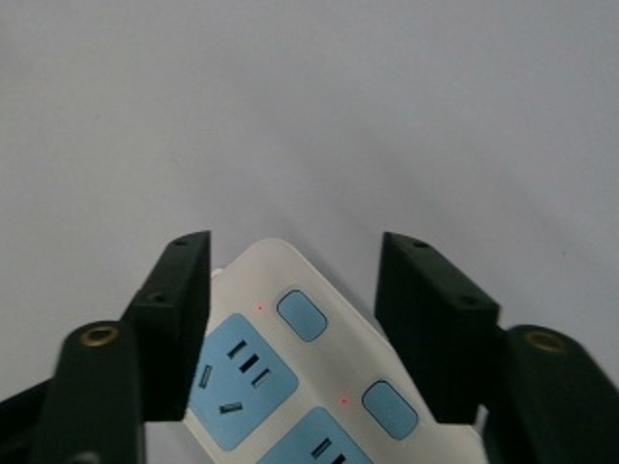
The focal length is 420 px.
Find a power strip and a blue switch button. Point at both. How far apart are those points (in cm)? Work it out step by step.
Power strip: pixel (306, 397), depth ≈ 14.2 cm
Blue switch button: pixel (296, 310), depth ≈ 15.1 cm
Gap in the image plane ≈ 2.8 cm
Depth gap = 15.1 - 14.2 = 0.9 cm
Distance = √(gap in the image plane² + depth gap²) = √(2.8² + 0.9²) = 2.9 cm
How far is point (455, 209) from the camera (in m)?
0.19
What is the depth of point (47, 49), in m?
0.24
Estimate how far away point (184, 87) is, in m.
0.22
